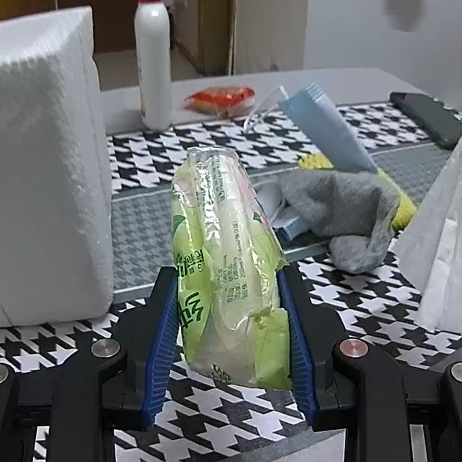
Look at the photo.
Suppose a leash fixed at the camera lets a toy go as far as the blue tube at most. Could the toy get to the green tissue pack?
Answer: yes
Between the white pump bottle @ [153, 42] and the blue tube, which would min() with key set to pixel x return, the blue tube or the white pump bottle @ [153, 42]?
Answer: the white pump bottle
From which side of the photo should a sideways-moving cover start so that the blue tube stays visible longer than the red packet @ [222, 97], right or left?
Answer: left
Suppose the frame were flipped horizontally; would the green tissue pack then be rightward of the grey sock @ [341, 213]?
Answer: yes
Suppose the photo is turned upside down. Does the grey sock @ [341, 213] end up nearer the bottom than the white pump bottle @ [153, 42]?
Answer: no
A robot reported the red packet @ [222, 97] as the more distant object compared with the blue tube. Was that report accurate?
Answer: yes
